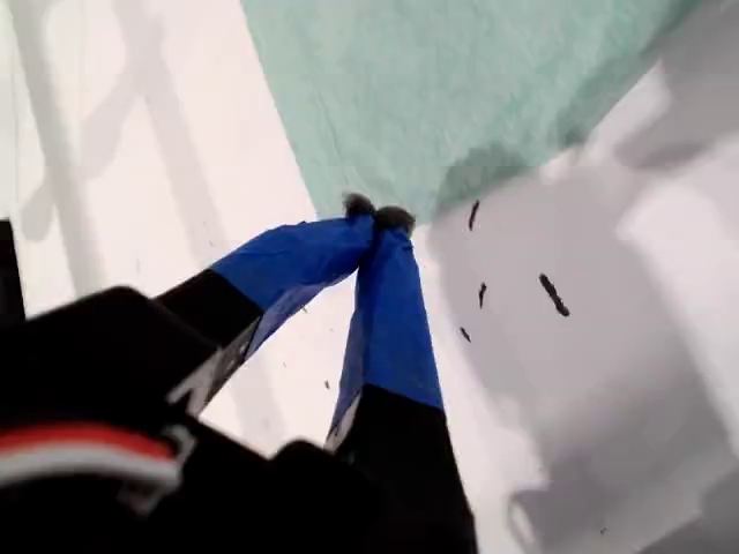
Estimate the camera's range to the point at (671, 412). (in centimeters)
The depth is 18.5 cm.

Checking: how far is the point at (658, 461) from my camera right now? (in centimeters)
The depth is 18.9 cm.

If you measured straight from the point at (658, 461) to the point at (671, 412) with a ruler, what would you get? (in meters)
approx 0.018 m

